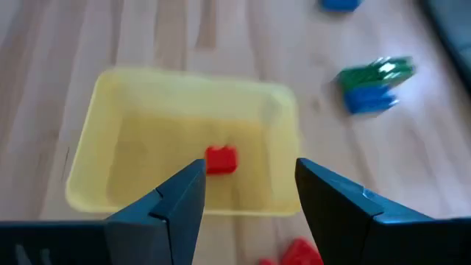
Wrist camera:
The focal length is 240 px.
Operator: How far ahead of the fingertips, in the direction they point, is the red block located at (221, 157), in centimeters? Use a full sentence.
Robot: Along the gripper's pointing direction, the red block located at (221, 157) lies ahead of the fingertips by 12.0 cm.
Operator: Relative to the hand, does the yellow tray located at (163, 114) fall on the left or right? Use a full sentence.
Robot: Relative to the gripper, the yellow tray located at (163, 114) is on the left.
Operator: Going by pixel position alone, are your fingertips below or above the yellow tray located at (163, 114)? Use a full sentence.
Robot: The fingertips appear below the yellow tray located at (163, 114) in the camera image.
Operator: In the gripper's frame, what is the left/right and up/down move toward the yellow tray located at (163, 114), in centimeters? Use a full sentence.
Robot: Aligning the claw with the yellow tray located at (163, 114) in the tool frame takes 9.3 cm to the left and 2.4 cm down.
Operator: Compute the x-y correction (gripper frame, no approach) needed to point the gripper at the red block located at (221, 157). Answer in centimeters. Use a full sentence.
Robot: Aligning the claw with the red block located at (221, 157) in the gripper's frame takes 2.3 cm to the left and 5.3 cm down.
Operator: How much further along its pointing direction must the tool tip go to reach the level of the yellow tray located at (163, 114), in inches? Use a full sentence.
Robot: The yellow tray located at (163, 114) lies ahead of the gripper tips, along the gripper axis, by 6.8 in.
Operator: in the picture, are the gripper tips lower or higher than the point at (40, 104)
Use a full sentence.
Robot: In the picture, the gripper tips appear lower than the point at (40, 104).
